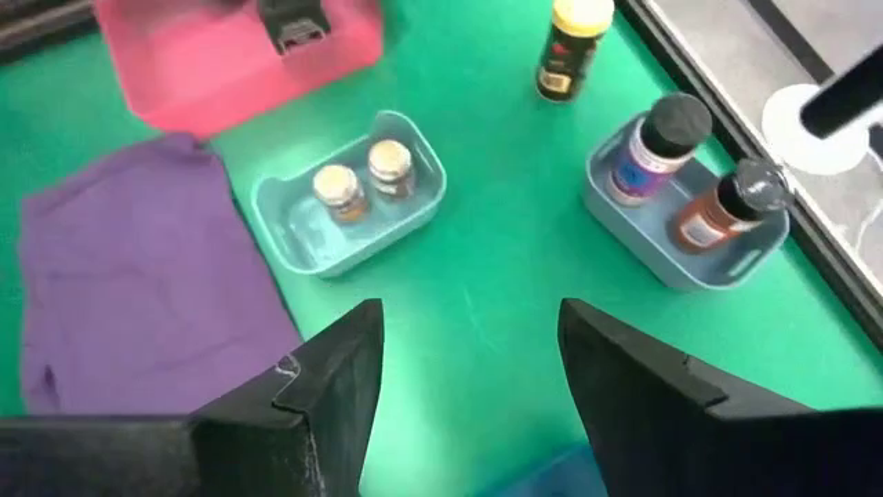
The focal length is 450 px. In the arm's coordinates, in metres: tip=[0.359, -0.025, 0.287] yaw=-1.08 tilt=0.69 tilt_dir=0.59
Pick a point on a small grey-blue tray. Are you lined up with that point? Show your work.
Small grey-blue tray: at (320, 246)
Spot straight below the gripper: (481, 378)
Gap right in the picture: about -0.149 m
Gap up in the picture: about 0.120 m
Picture right, in the arm's axes = (cos(yaw), sin(yaw)) = (cos(-1.08), sin(-1.08)) = (0.471, -0.882)
Picture up, in the arm's axes = (-sin(yaw), cos(yaw)) = (0.882, 0.471)
Move = gap right * picture right + gap up * picture up = -0.149 * (0.471, -0.882) + 0.120 * (0.882, 0.471) = (0.036, 0.188) m
Target = tip + move = (0.359, -0.025) + (0.036, 0.188) = (0.395, 0.163) m
Distance to move = sqrt(0.036^2 + 0.188^2) = 0.191 m
Lined up (within 0.02 m)? 0.191 >= 0.02, so no
